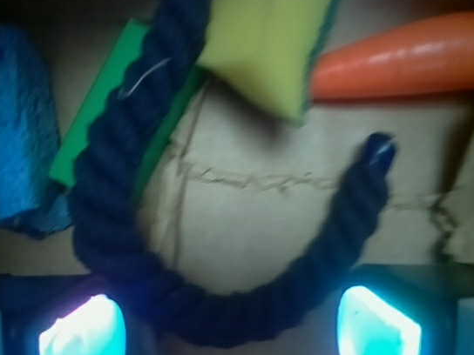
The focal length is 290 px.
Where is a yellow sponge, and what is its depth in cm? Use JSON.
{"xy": [269, 24], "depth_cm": 7.6}
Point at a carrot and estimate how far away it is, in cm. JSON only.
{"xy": [451, 52], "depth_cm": 8.8}
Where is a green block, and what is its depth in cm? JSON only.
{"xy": [126, 50], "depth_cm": 9.5}
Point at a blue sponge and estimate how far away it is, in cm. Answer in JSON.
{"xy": [10, 113], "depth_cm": 8.6}
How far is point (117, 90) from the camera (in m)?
0.078
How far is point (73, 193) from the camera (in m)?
0.076
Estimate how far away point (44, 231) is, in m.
0.104
